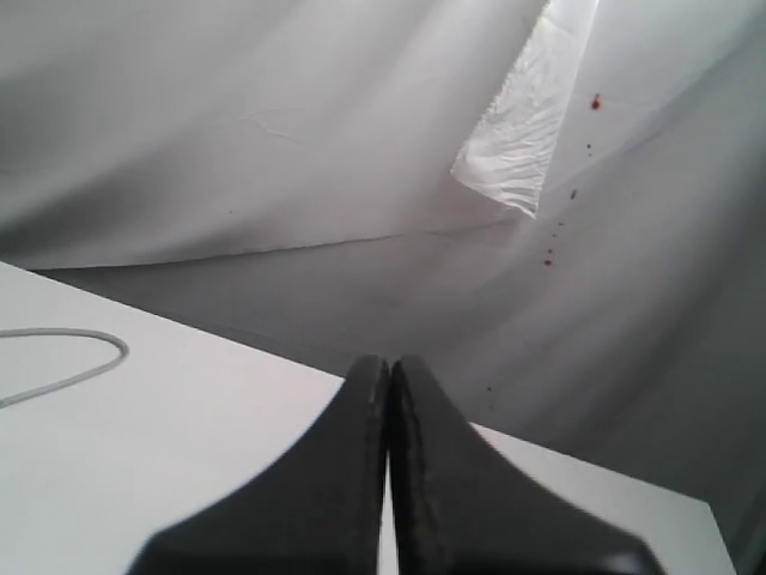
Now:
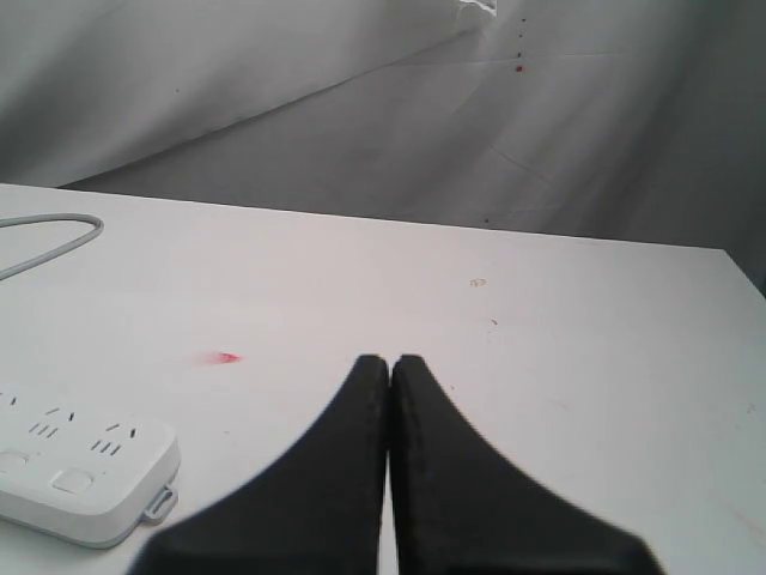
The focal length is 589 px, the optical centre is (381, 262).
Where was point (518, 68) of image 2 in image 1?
[547, 262]
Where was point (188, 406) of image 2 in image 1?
out of view
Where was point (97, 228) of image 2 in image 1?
[122, 355]
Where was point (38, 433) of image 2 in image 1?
out of view
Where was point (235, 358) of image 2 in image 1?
hidden
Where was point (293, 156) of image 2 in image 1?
[321, 290]
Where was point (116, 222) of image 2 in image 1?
[139, 348]
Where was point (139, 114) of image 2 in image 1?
[189, 224]
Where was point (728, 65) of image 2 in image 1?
[744, 306]
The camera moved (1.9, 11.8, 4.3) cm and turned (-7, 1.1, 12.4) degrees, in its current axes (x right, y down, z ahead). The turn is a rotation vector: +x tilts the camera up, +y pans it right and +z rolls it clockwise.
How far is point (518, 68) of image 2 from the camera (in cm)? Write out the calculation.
Same point in image 1: (547, 262)
Lens distortion: small
Without the rotation = (547, 262) rotated by (7, -1.1, -12.4) degrees = (525, 156)
Parallax in y = 156 - 68 = 88 px
Pixels from centre = 156 - 262 = -106 px
Depth = (focal length * move down - pixels from centre * move ahead) / parallax = (589 * 11.8 - (-106) * 4.3) / 88 = (6950.2 - (-455.8)) / 88 = 7406 / 88 = 84.2 cm
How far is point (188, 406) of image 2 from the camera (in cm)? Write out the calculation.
Same point in image 1: out of view, so can't triangulate
Estimated depth ≈ 39.9 cm
